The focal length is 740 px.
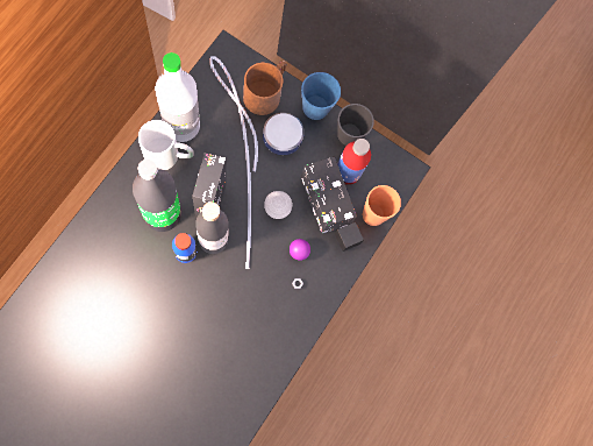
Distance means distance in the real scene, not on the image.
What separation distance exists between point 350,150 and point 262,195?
220mm

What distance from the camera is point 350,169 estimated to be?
1.458 meters

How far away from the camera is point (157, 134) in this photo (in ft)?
4.937

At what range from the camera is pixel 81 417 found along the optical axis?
1.394 meters

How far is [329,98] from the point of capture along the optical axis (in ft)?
5.134

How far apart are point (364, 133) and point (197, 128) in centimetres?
34.8

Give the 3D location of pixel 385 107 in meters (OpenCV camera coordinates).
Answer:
(0.259, -0.336, 2.149)

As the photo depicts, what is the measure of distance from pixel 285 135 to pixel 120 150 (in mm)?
804

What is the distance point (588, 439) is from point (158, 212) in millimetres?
1451

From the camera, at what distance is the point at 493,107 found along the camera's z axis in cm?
230.5

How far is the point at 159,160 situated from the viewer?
1456 millimetres

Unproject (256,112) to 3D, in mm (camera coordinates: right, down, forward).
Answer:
(-85, -234, 1560)

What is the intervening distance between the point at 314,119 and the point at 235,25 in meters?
0.847

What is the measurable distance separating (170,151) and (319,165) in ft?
0.968

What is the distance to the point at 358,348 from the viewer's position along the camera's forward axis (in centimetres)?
208.9

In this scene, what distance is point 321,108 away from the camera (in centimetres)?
148.9

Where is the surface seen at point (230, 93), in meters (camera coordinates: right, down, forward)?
(-0.140, -0.275, 1.568)

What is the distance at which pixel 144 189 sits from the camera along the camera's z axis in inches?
50.13
